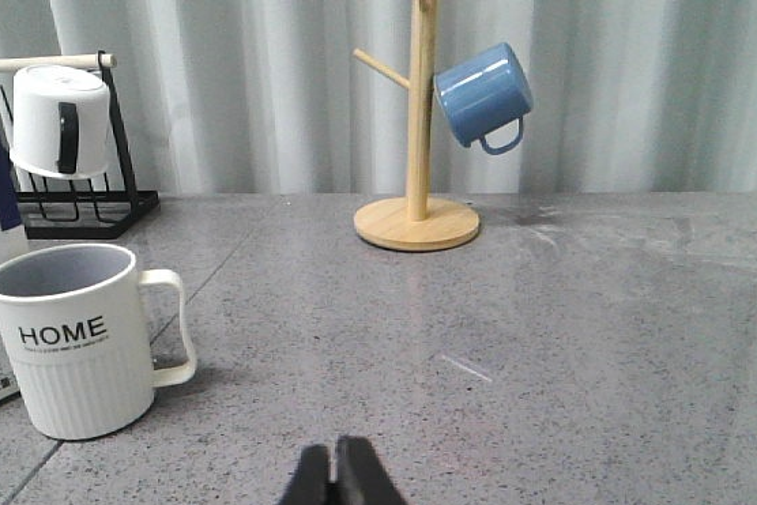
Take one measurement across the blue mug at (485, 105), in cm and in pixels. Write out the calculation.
True span: about 7.4 cm
Edge pixels: (449, 122), (528, 86)
Apparent span = sqrt((528 - 449)^2 + (122 - 86)^2) = 87 px
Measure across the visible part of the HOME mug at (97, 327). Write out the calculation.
True span: about 11.5 cm
Edge pixels: (68, 245), (131, 421)
Apparent span = sqrt((131 - 68)^2 + (421 - 245)^2) = 187 px
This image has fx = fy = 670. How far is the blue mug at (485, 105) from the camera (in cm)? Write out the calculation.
Depth = focal length * true span / apparent span = 670 * 7.4 / 87 = 57.0 cm
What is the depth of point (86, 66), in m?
0.666
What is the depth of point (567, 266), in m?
0.586
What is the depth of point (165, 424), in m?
0.409
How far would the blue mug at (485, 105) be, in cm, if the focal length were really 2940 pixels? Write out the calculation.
Depth = focal length * true span / apparent span = 2940 * 7.4 / 87 = 250.1 cm
